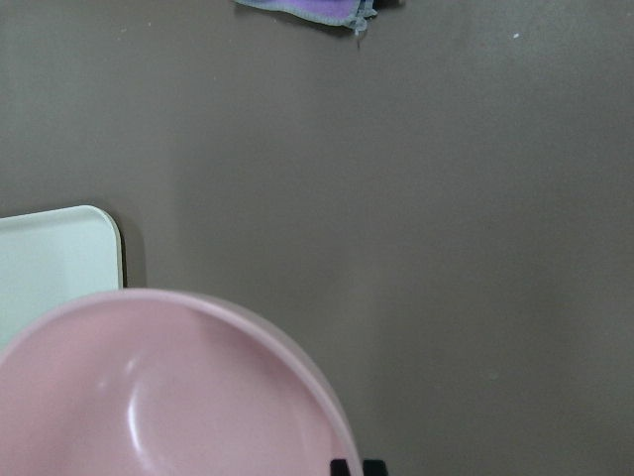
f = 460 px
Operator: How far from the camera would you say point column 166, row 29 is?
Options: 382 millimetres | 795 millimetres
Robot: 382 millimetres
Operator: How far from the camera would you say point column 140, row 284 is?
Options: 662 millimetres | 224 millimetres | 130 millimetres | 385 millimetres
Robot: 385 millimetres
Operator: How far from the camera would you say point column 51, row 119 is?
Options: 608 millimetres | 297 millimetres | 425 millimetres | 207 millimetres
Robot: 425 millimetres
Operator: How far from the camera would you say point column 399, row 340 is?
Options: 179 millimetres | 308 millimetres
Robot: 308 millimetres
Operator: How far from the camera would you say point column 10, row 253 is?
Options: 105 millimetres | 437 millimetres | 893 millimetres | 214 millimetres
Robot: 437 millimetres
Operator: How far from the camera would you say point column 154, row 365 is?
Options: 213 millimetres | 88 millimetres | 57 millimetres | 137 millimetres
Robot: 213 millimetres
